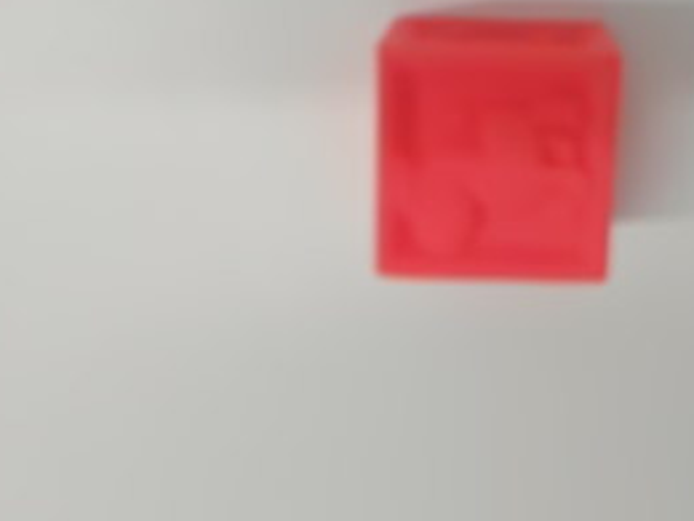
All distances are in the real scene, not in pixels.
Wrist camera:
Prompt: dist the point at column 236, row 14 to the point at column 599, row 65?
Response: Best guess: 10.3 cm.

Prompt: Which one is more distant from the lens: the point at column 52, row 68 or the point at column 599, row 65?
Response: The point at column 52, row 68 is further away.

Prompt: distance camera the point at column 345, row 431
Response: The camera is 37.7 cm from the point at column 345, row 431.

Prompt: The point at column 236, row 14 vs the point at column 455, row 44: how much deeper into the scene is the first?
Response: by 4.9 cm

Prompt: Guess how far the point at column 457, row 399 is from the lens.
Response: About 37.1 cm.

